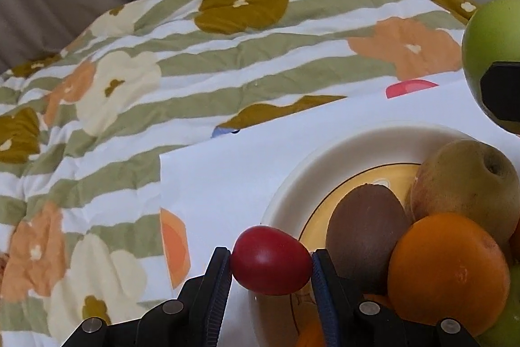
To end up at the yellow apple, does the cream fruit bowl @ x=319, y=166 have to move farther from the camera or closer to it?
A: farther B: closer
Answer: B
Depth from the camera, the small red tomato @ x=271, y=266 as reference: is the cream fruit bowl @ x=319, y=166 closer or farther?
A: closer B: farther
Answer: B
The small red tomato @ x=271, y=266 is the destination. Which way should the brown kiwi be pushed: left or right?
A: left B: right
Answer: A
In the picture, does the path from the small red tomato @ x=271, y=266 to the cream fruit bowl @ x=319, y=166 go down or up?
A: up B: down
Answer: A
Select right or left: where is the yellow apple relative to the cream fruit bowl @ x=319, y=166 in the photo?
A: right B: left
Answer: A
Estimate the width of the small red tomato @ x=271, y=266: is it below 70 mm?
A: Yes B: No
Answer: A
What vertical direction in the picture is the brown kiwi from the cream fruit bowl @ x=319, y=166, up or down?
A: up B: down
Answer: B
